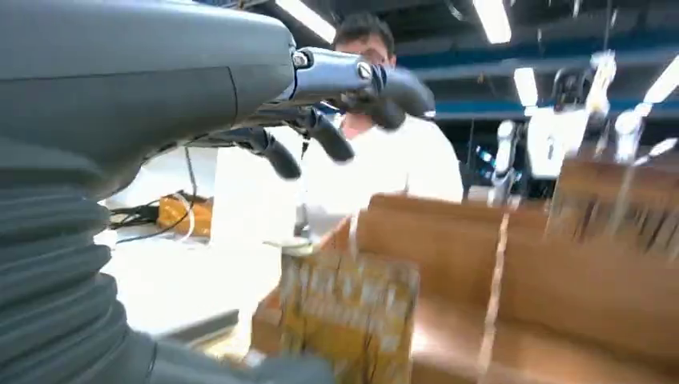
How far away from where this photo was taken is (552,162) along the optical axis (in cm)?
167.6

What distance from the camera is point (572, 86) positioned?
68.42 inches

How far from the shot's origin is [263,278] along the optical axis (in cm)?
47.4

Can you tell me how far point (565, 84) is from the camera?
175.8 centimetres

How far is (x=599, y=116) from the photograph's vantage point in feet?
5.197

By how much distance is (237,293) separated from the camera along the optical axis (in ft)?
1.341

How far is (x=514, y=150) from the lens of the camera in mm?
1949
